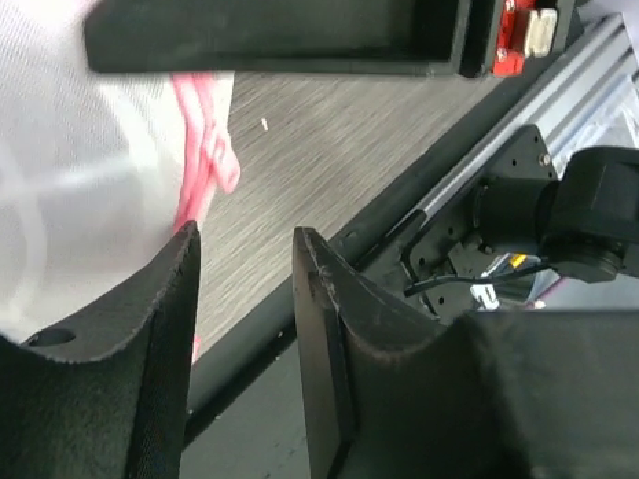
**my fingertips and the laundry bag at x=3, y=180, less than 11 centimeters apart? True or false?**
true

